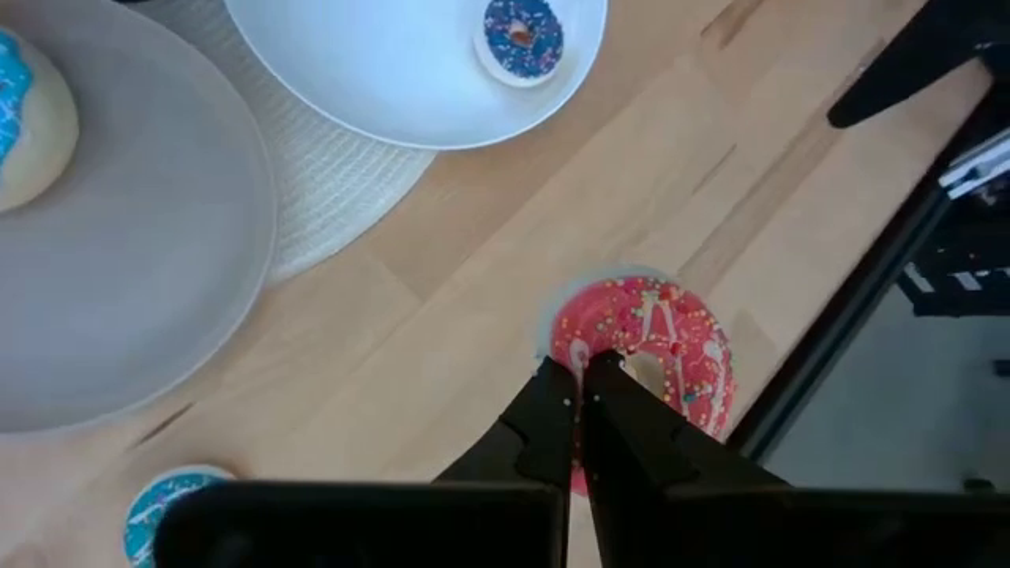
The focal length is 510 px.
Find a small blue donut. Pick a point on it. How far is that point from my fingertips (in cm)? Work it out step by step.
Where the fingertips would meet: at (557, 379), depth: about 11.0 cm
Small blue donut: at (524, 33), depth: about 26.9 cm
Forward = object depth - fingertip depth = 26.9 - 11.0 = 15.9 cm
Right of the fingertips: about -0.2 cm
Down from the fingertips: about -15.4 cm
Straight-line distance = sqrt(forward^2 + right^2 + down^2) = sqrt(15.9^2 + (-0.2)^2 + (-15.4)^2) = 22.1 cm
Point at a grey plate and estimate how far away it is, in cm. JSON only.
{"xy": [138, 250], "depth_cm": 23.1}
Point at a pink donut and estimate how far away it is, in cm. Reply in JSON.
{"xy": [633, 314], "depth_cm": 10.3}
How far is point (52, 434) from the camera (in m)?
0.20
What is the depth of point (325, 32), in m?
0.26
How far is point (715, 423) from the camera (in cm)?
10.6
